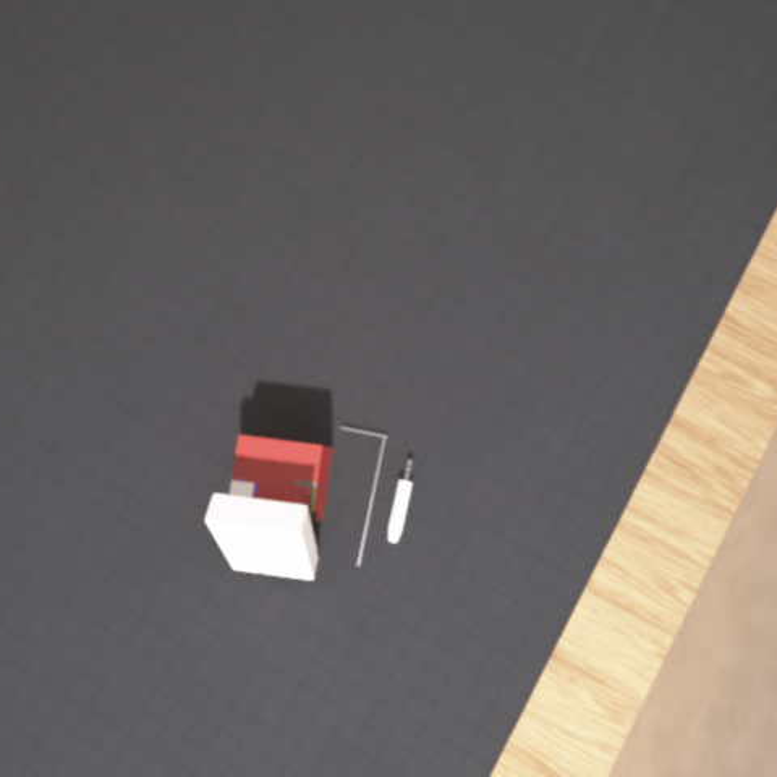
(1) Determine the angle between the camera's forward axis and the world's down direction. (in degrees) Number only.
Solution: 8
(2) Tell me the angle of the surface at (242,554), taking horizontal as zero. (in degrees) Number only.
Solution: 62
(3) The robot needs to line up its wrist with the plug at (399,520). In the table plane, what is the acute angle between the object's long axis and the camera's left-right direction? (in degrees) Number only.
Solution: 77
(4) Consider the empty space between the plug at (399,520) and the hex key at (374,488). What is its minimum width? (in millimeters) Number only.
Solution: 13
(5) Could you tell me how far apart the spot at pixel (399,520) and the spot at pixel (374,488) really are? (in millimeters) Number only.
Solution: 26
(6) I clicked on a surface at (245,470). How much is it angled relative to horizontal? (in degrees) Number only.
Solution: 0
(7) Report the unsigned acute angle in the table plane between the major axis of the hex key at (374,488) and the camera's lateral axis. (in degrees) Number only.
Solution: 78
